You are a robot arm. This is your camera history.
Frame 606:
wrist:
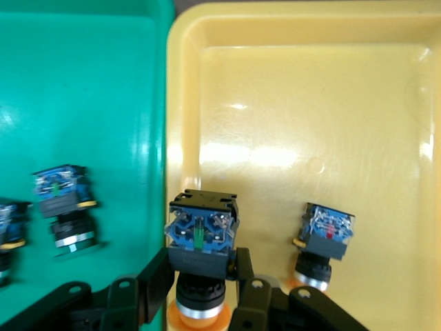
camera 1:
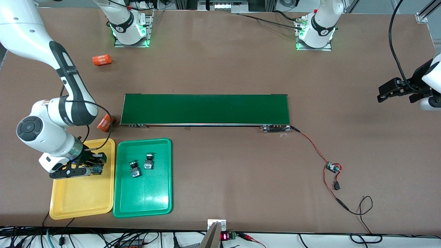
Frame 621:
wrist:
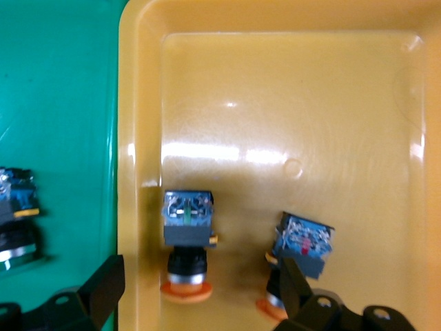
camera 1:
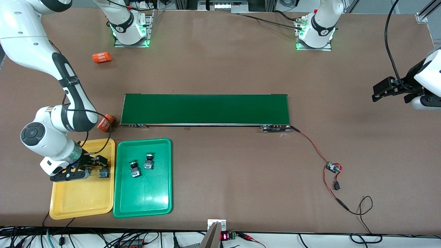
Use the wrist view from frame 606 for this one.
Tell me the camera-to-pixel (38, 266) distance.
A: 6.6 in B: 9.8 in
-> B
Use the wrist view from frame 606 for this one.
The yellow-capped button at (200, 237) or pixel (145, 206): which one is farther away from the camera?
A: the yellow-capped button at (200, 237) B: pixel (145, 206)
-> B
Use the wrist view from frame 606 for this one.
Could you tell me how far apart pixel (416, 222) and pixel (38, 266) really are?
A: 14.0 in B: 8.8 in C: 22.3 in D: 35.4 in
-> A
